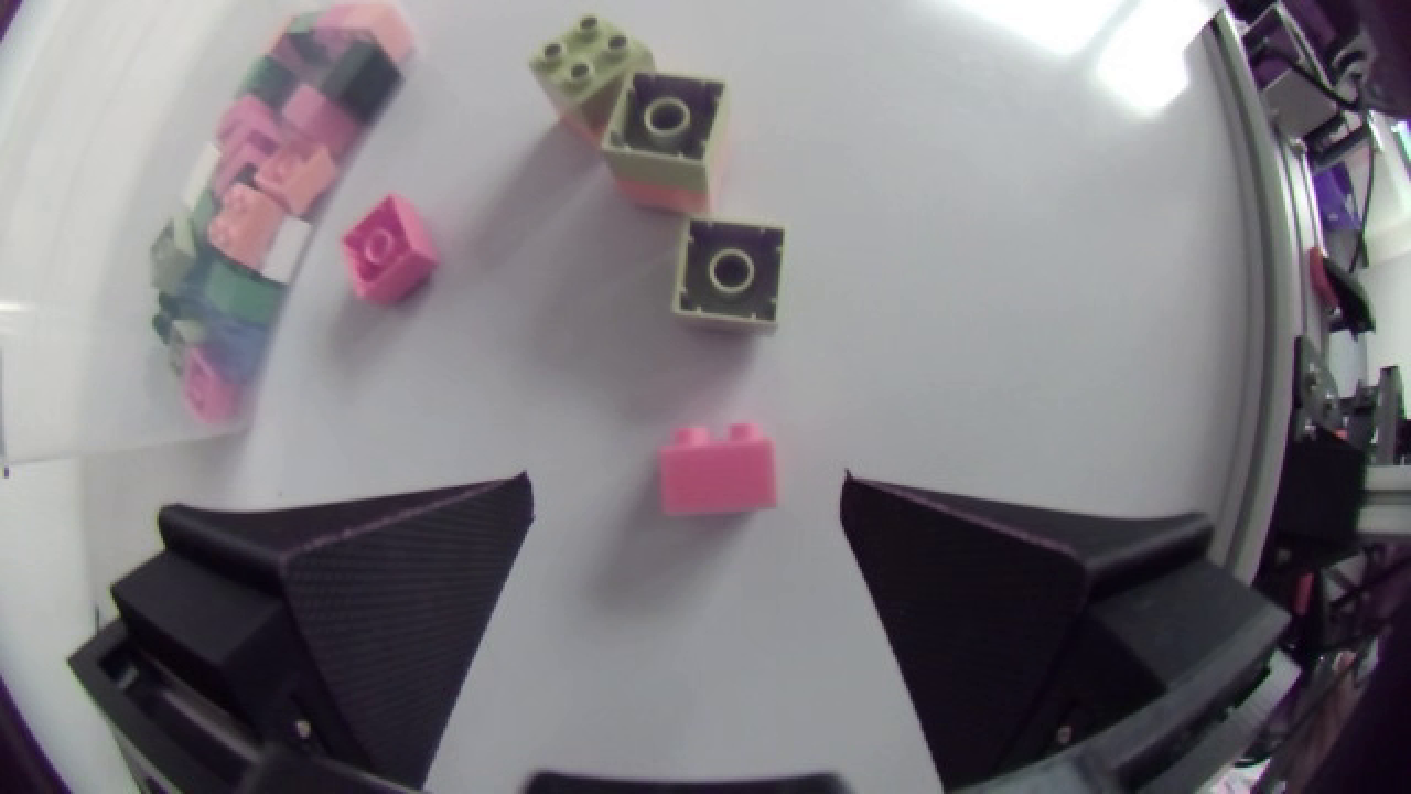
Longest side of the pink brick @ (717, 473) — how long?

It's about 31 millimetres long.

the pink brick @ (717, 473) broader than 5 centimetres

No.

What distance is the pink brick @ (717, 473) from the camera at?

That's 132 millimetres.

